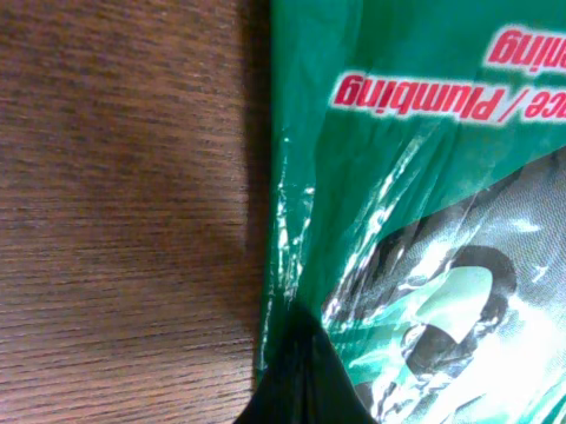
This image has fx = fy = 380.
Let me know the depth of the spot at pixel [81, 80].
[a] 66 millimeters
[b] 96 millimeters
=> a
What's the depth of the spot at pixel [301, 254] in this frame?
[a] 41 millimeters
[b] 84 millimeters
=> b
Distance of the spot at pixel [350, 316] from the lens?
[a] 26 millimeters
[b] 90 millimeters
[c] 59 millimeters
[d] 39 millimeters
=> b
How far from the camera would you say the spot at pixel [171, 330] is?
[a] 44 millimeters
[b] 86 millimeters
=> b
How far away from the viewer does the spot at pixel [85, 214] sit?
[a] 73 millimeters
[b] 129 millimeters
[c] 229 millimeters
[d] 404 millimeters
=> a
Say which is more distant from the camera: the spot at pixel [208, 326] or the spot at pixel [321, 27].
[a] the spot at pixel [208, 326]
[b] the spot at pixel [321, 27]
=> a
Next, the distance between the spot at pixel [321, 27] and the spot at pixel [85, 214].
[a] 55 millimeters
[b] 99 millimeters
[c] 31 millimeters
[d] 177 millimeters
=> a
